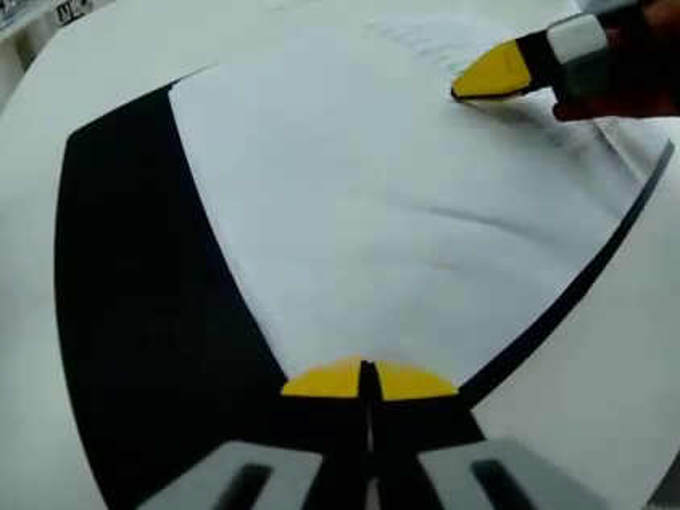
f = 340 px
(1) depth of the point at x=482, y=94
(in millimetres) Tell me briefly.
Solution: Measured from the camera, the point at x=482, y=94 is 167 mm away.
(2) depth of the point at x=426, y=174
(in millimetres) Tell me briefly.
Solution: Measured from the camera, the point at x=426, y=174 is 174 mm away.
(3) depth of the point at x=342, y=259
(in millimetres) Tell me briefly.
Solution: Measured from the camera, the point at x=342, y=259 is 151 mm away.
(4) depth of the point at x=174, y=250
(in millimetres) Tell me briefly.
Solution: Measured from the camera, the point at x=174, y=250 is 160 mm away.
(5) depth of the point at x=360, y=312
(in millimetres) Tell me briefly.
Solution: Measured from the camera, the point at x=360, y=312 is 138 mm away.
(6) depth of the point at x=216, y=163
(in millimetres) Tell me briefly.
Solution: Measured from the camera, the point at x=216, y=163 is 190 mm away.
